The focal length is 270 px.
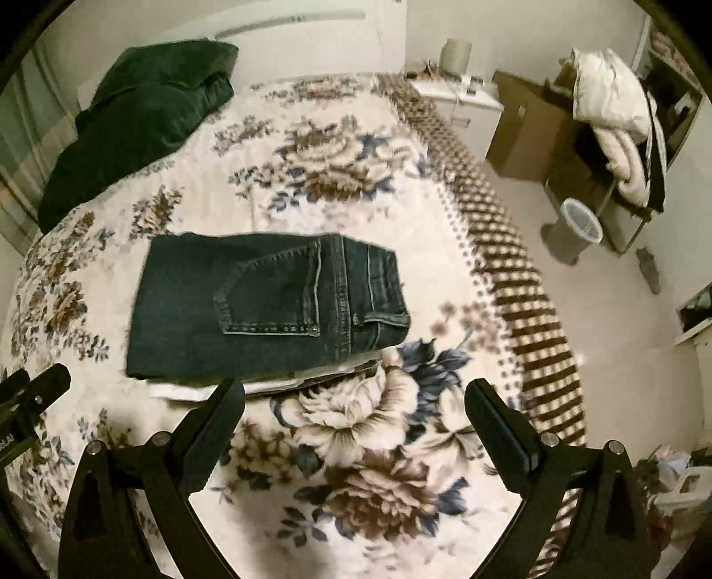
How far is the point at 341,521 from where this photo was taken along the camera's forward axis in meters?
0.28

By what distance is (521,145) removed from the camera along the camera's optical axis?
3.672ft

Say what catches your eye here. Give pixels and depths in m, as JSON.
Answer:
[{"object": "white bin", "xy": [574, 227], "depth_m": 0.906}, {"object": "cardboard box", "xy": [525, 129], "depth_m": 1.016}]

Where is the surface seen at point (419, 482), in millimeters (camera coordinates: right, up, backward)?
(87, -241, -304)

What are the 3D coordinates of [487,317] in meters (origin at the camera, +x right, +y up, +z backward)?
(0.212, -0.024, -0.403)

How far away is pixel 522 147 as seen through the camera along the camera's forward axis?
1.13 meters

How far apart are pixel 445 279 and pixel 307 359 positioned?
0.29 m

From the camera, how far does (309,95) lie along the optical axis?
0.79m

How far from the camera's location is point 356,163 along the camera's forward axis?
57.7 centimetres

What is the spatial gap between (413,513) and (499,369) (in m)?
0.25

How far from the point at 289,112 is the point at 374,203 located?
54.1 centimetres

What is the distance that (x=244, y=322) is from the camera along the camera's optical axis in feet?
0.85

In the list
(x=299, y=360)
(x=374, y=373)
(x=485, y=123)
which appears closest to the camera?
(x=299, y=360)

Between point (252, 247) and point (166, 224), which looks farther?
point (166, 224)

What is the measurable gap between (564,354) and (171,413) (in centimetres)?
67.4

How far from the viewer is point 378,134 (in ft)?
2.11

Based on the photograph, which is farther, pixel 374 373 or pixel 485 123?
pixel 485 123

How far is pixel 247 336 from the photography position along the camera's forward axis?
0.822ft
